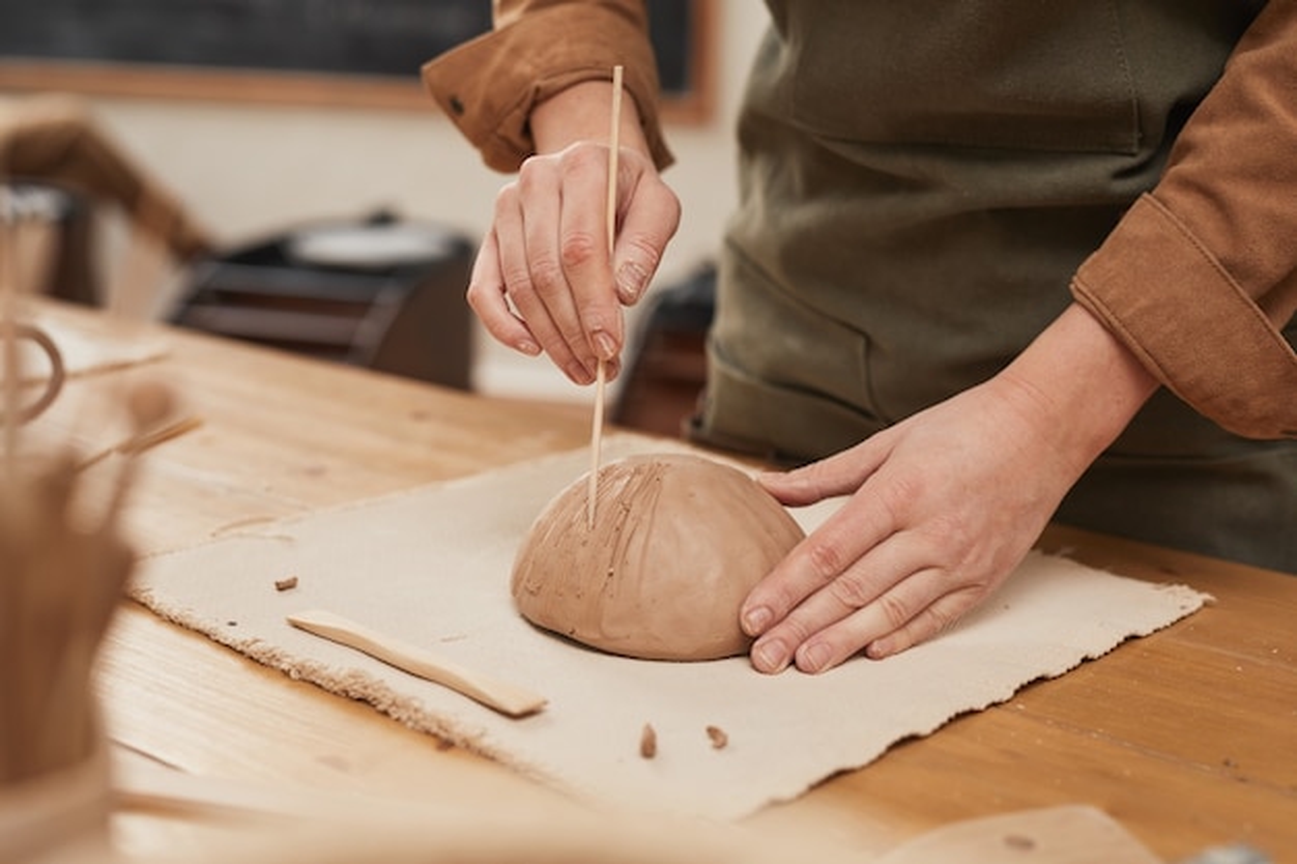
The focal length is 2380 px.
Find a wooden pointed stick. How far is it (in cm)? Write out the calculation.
Pixel: (612, 237)
Opposite edges: (591, 527), (620, 67)
Size in pixels = √((620 - 591)² + (527 - 67)²) = 461 px
Actual size ≈ 22.0 cm
Depth = focal length · actual size / size in pixels = 2380 · 22.0 / 461 = 113.6 cm
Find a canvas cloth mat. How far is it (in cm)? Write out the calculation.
Pixel: (595, 693)
Opposite edges: (139, 593), (1192, 610)
Size in pixels = √((1192 - 139)² + (610 - 593)²) = 1053 px
Actual size ≈ 47.8 cm
Depth = focal length · actual size / size in pixels = 2380 · 47.8 / 1053 = 108.0 cm
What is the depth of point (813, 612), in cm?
108.2
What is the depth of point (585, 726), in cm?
99.8
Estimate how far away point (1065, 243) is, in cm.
127.5
